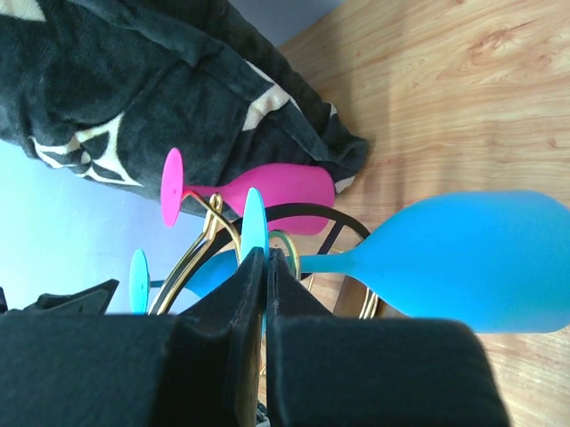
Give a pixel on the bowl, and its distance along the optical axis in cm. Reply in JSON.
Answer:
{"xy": [472, 260], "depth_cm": 14.9}

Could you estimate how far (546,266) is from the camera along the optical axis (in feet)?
0.485

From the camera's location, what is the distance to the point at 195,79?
0.374 metres

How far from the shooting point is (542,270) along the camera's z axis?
148 mm

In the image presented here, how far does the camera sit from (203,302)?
0.088m

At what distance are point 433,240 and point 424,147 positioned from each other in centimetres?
27.8

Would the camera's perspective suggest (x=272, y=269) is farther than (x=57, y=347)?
Yes

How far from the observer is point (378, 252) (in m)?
0.164

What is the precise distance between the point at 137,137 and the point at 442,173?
34.0 cm

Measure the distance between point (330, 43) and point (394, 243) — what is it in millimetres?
486

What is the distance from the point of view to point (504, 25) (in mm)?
335

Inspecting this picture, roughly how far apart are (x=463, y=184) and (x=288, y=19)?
0.427m

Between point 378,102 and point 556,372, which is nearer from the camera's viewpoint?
point 556,372

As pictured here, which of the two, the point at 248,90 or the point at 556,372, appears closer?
the point at 556,372

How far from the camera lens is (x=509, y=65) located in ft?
1.079

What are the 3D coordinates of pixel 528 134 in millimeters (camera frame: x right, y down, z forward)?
(224, -70, 311)

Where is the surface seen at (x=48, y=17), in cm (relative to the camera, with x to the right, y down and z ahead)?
(-20.2, -16.8, 29.7)

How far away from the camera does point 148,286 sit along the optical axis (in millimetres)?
343
